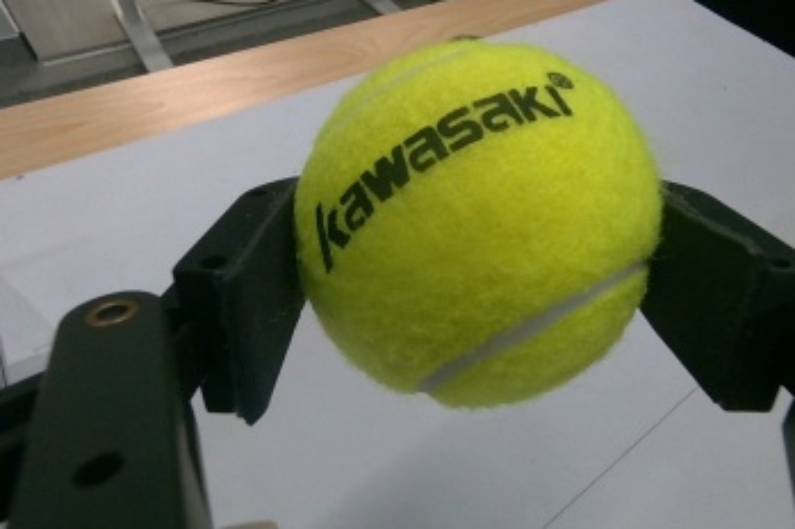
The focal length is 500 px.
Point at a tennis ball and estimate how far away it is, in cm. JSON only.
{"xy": [479, 204], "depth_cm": 6.0}
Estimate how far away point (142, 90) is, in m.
0.365
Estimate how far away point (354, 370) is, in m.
0.223
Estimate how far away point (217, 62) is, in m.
0.395
